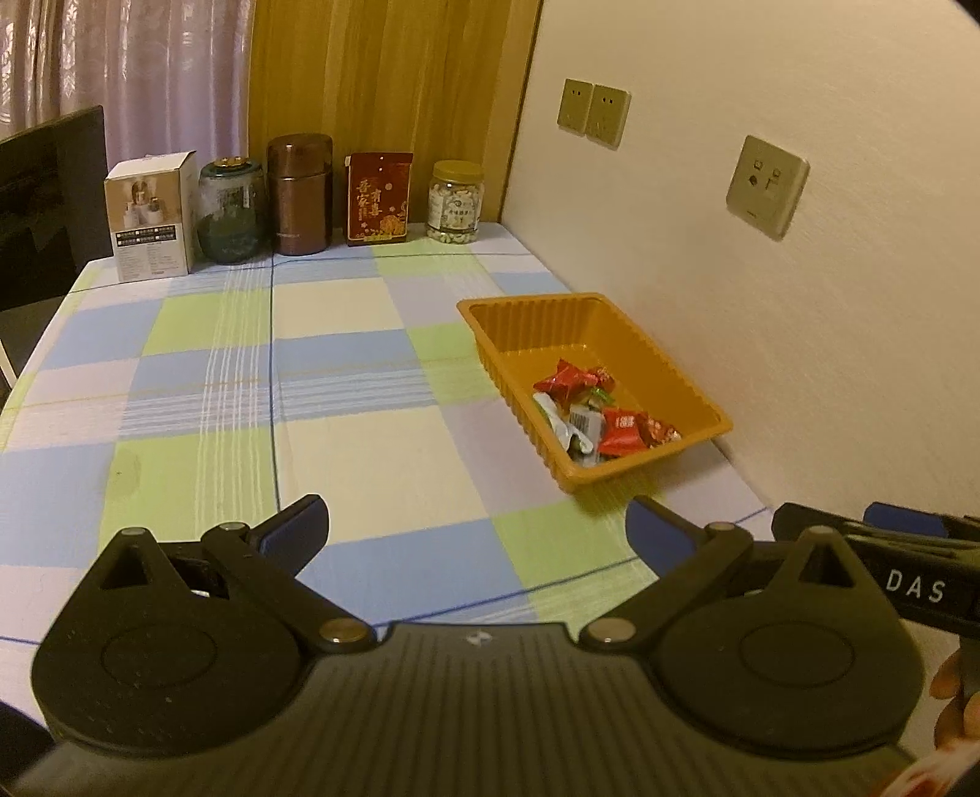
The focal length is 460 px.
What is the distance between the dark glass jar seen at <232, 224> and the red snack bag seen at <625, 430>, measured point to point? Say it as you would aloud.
Sixty-four centimetres
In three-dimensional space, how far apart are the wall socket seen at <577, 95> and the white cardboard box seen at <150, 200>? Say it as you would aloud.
Sixty-eight centimetres
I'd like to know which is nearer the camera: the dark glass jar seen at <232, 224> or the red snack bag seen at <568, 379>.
The red snack bag
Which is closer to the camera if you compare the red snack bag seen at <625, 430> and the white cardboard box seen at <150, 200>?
The red snack bag
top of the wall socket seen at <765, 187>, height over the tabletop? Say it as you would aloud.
Thirty-two centimetres
